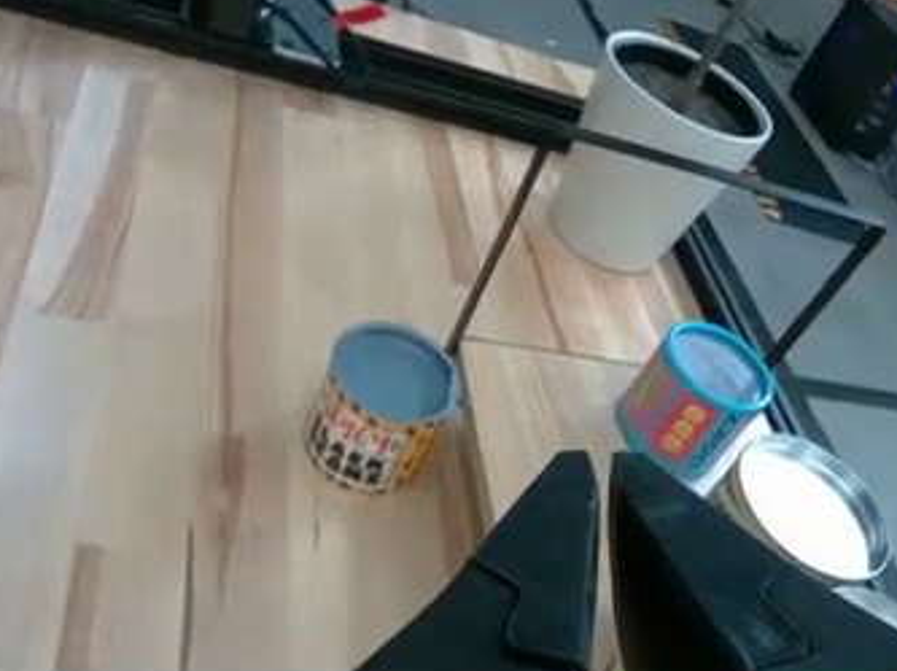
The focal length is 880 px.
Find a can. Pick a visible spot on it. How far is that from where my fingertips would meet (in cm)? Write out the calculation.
Where the fingertips would meet: at (618, 497), depth ≈ 10.9 cm
Can: at (389, 392), depth ≈ 41.0 cm
Ahead = object depth - fingertip depth = 41.0 - 10.9 = 30.1 cm
Right of the fingertips ≈ -7.8 cm
Down from the fingertips ≈ 0.2 cm
Distance = √(ahead² + right² + down²) = √(30.1² + (-7.8)² + 0.2²) = 31.1 cm
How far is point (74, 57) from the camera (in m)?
0.58
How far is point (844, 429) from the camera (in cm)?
216.7
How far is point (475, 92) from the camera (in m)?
0.76
